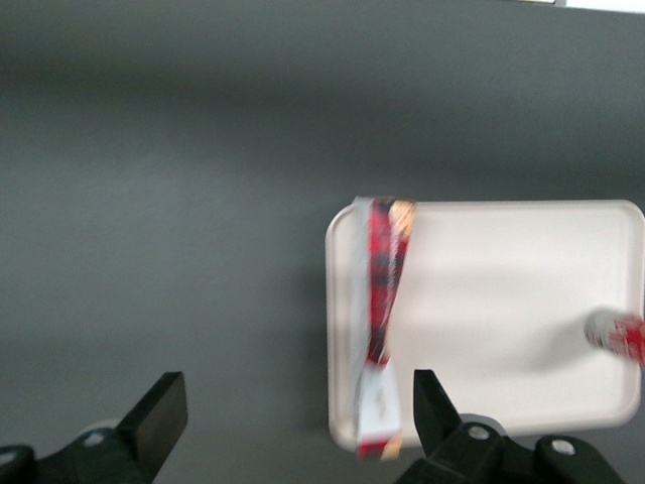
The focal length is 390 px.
1. how far is the box near column 379, row 312 from the spot at column 299, row 19 in real life
A) 38.0 in
B) 12.2 in
C) 21.5 in
D) 6.9 in
B)
2. Could you estimate how much farther the spot at column 439, row 91 is from the camera than the spot at column 425, row 429?
A) 11.9 in
B) 6.5 in
C) 3.6 in
A)
3. Could you figure out which of the tray near column 505, row 293 and the box near column 379, row 312 is farther away?
A) the box
B) the tray
B)
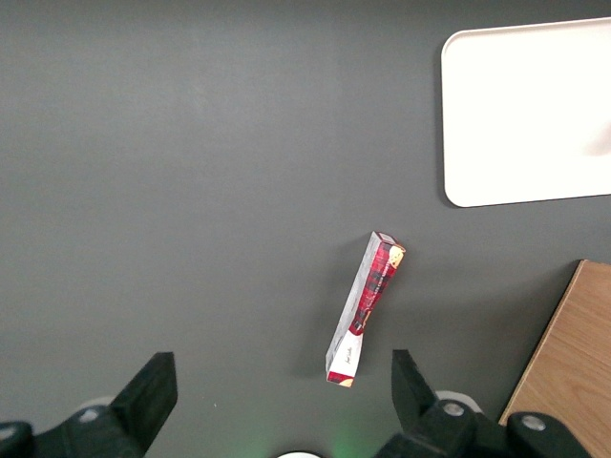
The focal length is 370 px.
4. how far is the spot at column 11, row 232 from the tray near column 525, row 114 in real life
A) 33.5 in
B) 130.4 in
C) 66.1 in
A)
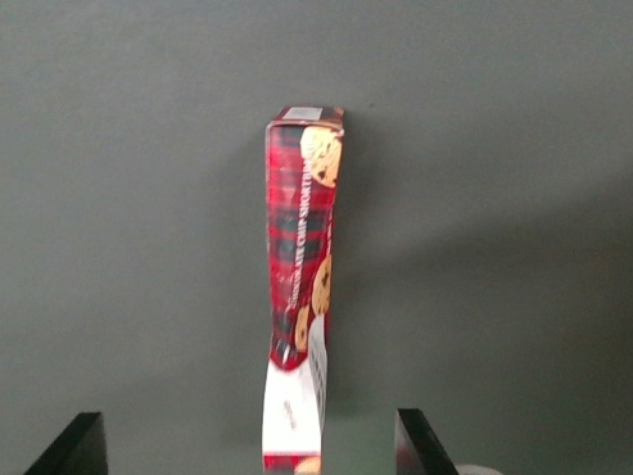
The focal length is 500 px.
5. how far is the red cookie box near column 302, row 292 from the spot at column 191, row 440 in real life
A) 8.9 in
B) 5.8 in
A)
